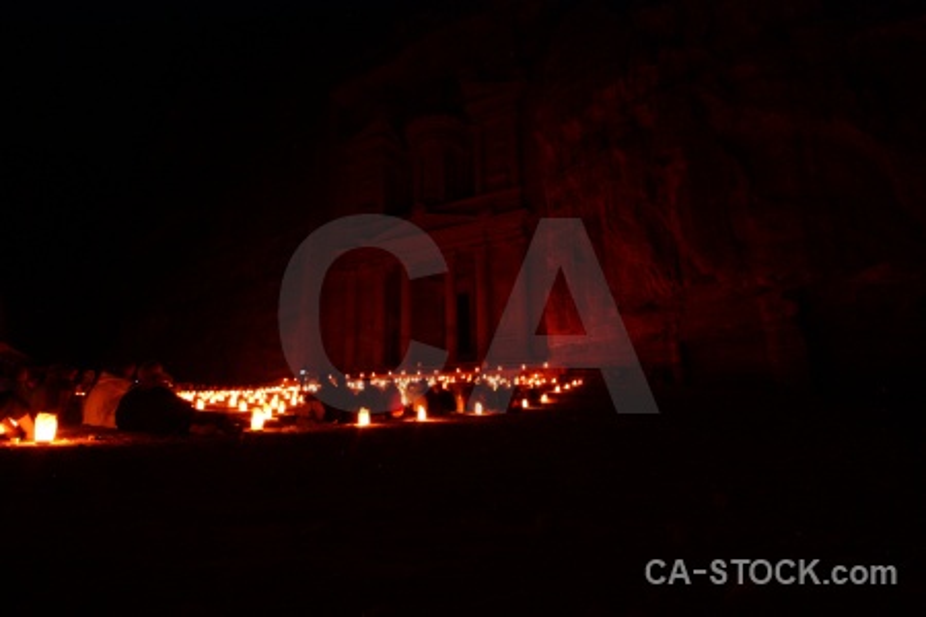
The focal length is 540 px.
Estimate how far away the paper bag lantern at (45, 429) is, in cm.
635.2
